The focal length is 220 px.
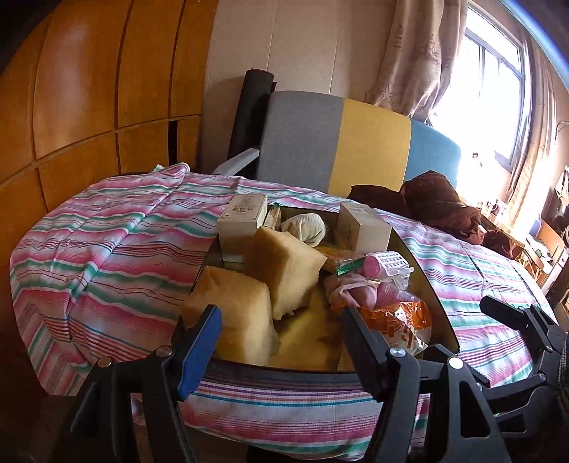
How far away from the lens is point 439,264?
37.1 cm

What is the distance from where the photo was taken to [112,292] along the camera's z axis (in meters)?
0.22

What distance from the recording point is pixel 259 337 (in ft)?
0.55

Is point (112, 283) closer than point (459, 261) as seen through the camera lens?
Yes

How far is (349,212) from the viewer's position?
1.013 ft

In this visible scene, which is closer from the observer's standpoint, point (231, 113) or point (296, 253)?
point (296, 253)

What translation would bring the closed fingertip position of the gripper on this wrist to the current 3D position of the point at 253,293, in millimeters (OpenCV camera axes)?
(-21, 0, 39)

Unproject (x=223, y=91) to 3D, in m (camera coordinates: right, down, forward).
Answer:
(-0.363, -1.017, 1.113)

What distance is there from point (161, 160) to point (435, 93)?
1566 millimetres

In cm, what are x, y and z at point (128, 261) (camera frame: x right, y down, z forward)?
(-23.1, 1.9, 27.7)

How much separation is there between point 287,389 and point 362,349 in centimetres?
11.8

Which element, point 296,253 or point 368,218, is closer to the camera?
point 296,253

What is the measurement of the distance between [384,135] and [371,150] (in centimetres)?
11.7

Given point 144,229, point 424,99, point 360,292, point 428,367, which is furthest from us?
point 424,99

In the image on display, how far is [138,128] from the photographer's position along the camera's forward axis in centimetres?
71.0

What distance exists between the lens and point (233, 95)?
112.6cm

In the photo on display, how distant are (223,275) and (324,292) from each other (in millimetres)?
138

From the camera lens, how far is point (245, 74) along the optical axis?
961 millimetres

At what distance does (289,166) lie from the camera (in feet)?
3.42

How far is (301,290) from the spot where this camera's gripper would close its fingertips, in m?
0.09

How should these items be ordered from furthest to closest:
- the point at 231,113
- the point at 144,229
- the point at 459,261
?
1. the point at 231,113
2. the point at 459,261
3. the point at 144,229

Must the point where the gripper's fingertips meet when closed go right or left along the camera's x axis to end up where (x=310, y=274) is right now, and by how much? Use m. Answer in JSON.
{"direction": "right", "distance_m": 0.032}

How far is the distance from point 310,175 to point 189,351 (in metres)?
1.06

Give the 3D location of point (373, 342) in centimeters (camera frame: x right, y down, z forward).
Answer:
(4.0, 4.0, 8.1)

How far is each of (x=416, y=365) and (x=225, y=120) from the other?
1.52 meters

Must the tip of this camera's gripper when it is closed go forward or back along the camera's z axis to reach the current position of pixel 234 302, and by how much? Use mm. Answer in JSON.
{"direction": "forward", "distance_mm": 30}

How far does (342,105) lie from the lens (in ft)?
2.94
